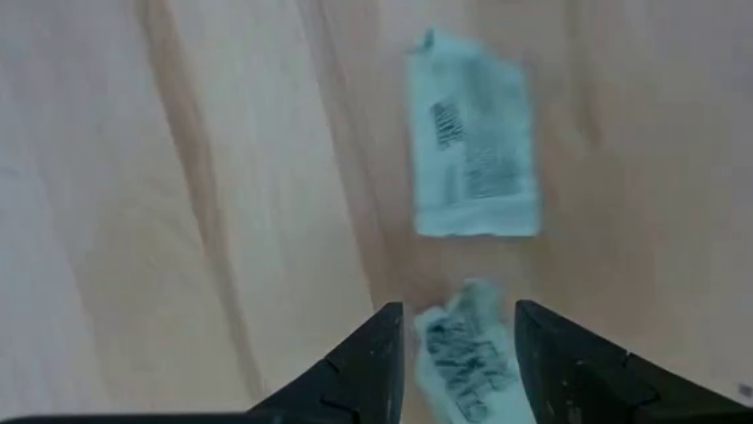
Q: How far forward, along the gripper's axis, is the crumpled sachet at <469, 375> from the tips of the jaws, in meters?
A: I'd say 0.008 meters.
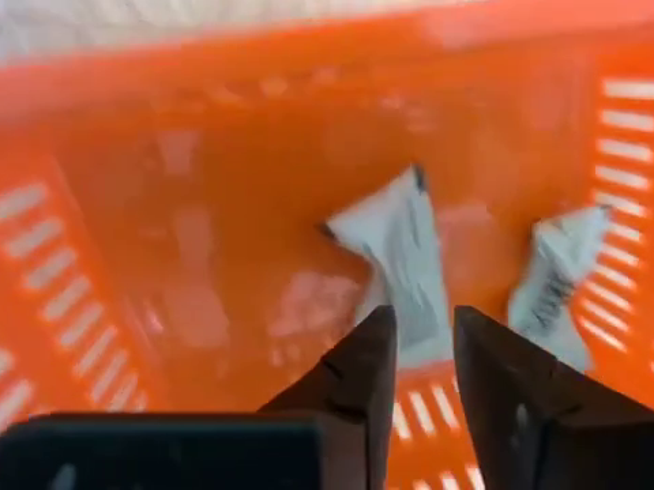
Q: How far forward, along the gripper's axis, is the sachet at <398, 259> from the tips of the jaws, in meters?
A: I'd say 0.010 meters.
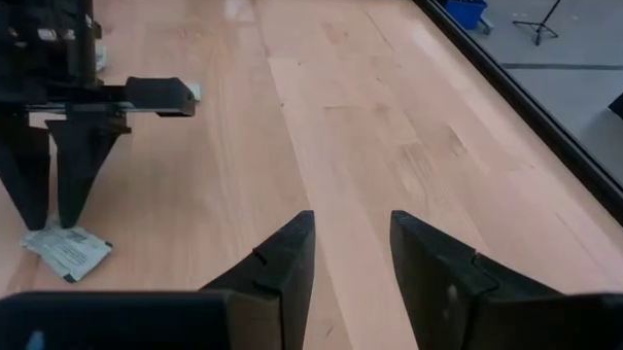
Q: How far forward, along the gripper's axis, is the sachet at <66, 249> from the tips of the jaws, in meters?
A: I'd say 0.090 meters.
